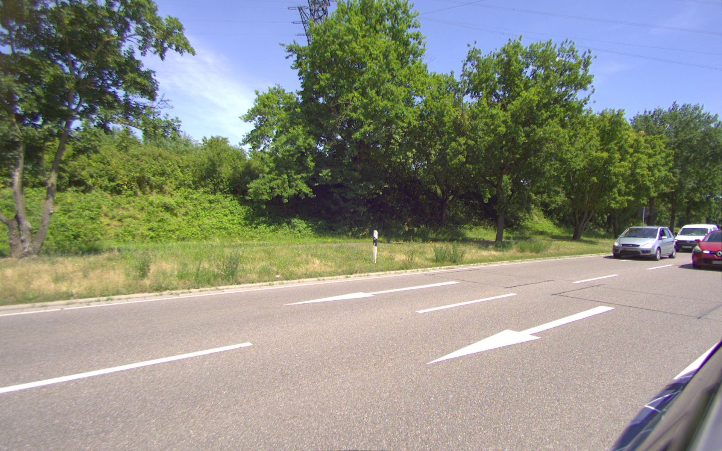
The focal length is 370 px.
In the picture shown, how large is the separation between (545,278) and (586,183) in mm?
18131

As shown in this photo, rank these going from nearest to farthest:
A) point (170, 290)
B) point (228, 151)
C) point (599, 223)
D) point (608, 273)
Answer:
point (170, 290) < point (608, 273) < point (228, 151) < point (599, 223)

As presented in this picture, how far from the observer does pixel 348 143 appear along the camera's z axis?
19.2 meters

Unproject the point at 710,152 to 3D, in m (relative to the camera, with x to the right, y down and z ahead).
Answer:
(33.62, -6.23, 35.37)

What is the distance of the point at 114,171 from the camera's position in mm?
18612

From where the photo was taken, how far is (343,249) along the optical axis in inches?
526

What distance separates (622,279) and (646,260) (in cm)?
800

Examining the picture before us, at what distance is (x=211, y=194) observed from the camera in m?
22.2

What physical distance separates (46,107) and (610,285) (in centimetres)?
1390

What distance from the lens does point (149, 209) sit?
1769 centimetres

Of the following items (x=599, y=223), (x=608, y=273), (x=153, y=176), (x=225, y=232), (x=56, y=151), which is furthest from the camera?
(x=599, y=223)

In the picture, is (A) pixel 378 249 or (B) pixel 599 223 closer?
(A) pixel 378 249

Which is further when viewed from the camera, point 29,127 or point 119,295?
point 29,127

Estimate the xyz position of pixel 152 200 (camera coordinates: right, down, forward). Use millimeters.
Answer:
(-10062, -988, 18419)

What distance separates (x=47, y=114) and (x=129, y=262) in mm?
3956

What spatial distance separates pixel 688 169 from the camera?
41910mm

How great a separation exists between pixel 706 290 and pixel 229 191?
70.2 feet

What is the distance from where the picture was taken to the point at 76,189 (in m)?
17.8

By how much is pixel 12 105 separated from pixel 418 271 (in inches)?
434

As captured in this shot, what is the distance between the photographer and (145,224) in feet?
53.9

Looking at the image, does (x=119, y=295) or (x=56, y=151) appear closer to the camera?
(x=119, y=295)

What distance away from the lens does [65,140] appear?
949cm

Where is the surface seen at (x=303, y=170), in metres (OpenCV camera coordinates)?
(-2.95, -2.73, 20.86)
